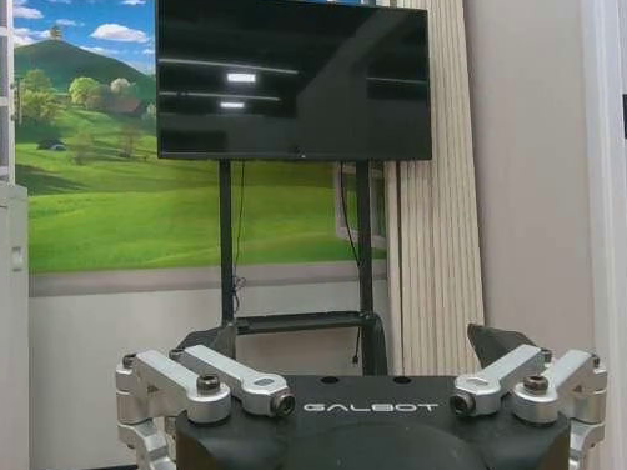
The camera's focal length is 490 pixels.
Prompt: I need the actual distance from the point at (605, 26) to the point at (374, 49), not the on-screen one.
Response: approximately 0.72 m

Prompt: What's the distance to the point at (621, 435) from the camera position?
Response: approximately 1.28 m

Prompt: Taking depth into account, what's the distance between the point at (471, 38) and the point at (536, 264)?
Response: approximately 0.94 m

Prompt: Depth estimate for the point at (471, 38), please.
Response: approximately 1.90 m

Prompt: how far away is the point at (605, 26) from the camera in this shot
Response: approximately 1.27 m

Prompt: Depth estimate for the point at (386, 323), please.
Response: approximately 1.93 m

